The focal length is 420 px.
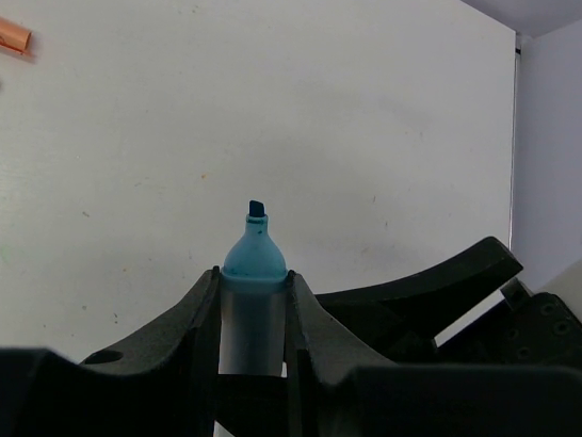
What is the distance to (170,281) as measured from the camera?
0.368 metres

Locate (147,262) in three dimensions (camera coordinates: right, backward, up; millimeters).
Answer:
(-125, -357, -39)

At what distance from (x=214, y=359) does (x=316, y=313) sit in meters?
0.033

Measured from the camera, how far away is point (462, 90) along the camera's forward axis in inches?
23.58

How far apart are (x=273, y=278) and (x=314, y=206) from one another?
1.049ft

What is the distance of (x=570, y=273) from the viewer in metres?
0.154

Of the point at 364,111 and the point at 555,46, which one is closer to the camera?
the point at 364,111

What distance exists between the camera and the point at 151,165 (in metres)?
0.361

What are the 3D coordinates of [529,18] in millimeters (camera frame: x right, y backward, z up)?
(363, -656, 305)

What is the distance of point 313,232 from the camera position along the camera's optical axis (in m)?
0.454

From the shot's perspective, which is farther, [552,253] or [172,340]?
[552,253]

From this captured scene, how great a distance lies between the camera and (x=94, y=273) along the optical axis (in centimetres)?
33.3

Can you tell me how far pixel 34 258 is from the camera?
0.310m

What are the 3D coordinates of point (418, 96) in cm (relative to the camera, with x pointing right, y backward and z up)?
(16.4, -54.9, 15.7)

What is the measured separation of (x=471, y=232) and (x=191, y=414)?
1.947 ft

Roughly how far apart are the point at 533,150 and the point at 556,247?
16.3cm

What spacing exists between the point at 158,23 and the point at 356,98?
232mm

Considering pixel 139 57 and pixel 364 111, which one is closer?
pixel 139 57

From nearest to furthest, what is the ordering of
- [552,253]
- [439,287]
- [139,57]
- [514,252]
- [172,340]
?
1. [172,340]
2. [439,287]
3. [139,57]
4. [552,253]
5. [514,252]

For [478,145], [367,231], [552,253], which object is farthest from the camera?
[552,253]

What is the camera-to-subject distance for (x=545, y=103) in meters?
0.691

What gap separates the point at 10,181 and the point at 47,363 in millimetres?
328

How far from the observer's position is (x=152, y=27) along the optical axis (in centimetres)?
36.4
